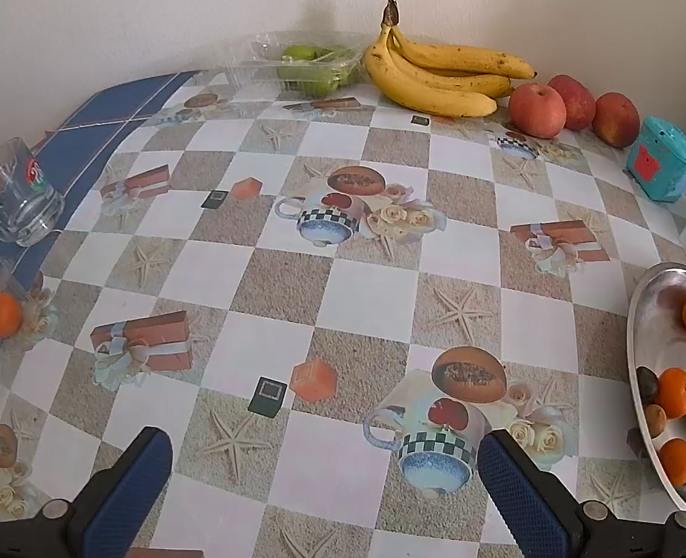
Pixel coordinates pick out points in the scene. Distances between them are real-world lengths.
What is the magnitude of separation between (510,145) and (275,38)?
0.375 metres

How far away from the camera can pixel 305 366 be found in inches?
9.48

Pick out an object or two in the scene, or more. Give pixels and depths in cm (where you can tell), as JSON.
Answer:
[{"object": "tangerine", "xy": [1, 313], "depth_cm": 24.2}, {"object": "bowl", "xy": [665, 289]}, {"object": "glass mug", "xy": [19, 194]}]

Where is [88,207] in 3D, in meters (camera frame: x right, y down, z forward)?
(-0.291, -0.092, 0.352)

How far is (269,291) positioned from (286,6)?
45.9 cm

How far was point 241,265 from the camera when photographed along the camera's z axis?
0.291 meters

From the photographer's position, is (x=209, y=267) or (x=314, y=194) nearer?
(x=209, y=267)

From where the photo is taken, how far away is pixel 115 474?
0.228 feet

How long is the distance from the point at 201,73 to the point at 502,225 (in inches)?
20.87

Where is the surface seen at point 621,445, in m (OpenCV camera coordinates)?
(0.208, 0.113, 0.195)

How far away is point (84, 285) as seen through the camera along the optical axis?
0.945 feet

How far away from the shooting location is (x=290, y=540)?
176mm

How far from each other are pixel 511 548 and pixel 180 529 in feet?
0.683

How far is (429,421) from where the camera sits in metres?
0.216

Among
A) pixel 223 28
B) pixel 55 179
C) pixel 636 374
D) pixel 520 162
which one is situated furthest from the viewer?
pixel 223 28

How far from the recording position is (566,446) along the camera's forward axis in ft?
0.657

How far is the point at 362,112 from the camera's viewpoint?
409mm

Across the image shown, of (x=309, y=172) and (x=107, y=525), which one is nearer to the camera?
(x=107, y=525)
